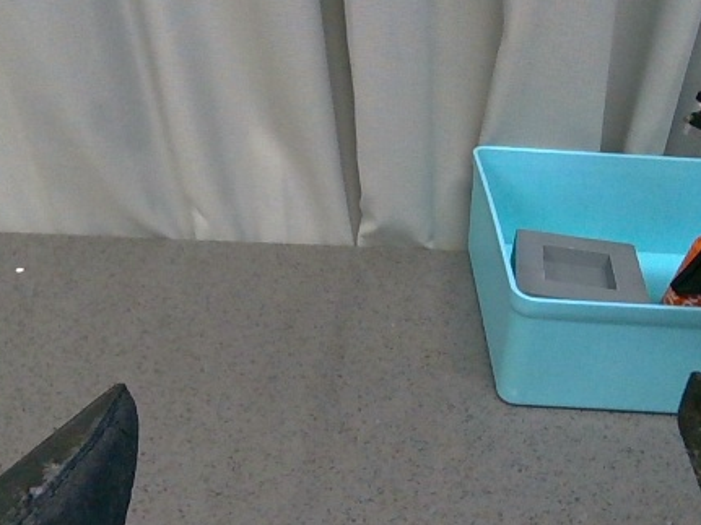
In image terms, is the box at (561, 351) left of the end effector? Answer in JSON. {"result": false}
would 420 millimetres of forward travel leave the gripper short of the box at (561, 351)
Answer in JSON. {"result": false}
